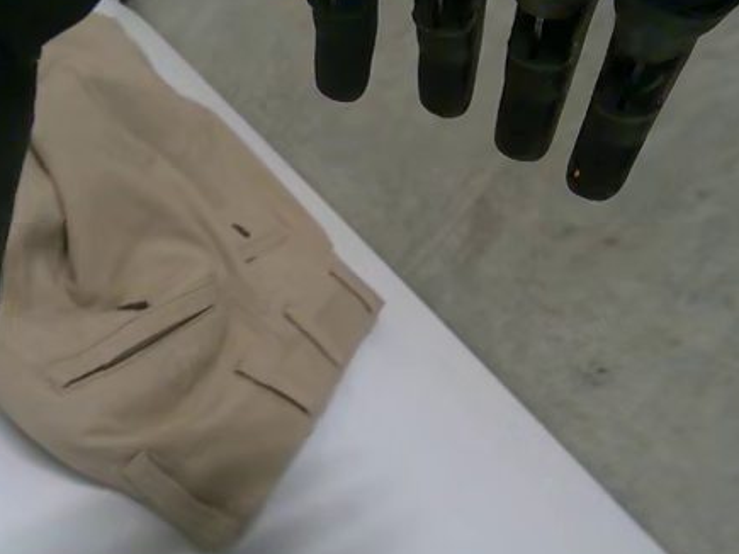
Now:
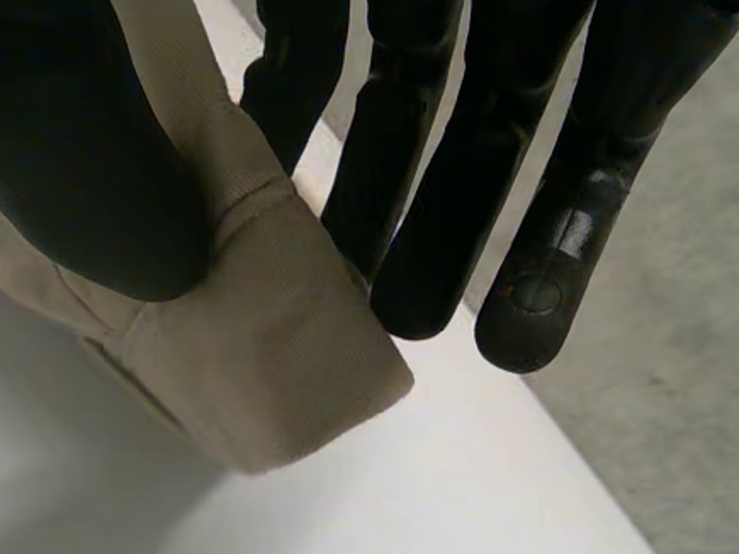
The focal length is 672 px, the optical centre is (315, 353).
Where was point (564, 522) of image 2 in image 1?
out of view
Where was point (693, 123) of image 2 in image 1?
out of view
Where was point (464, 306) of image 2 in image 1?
[559, 447]
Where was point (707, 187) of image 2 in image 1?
out of view
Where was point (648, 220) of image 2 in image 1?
out of view
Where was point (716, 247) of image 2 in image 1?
out of view
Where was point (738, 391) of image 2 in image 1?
out of view
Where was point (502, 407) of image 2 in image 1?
out of view
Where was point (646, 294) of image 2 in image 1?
out of view
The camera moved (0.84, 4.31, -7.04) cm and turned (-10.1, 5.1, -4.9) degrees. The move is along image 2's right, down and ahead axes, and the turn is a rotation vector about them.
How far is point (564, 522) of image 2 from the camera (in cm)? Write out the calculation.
Match in image 1: out of view, so can't triangulate
Estimated depth: about 61.7 cm
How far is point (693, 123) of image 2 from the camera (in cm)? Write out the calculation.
Match in image 1: out of view, so can't triangulate
Estimated depth: about 60.0 cm
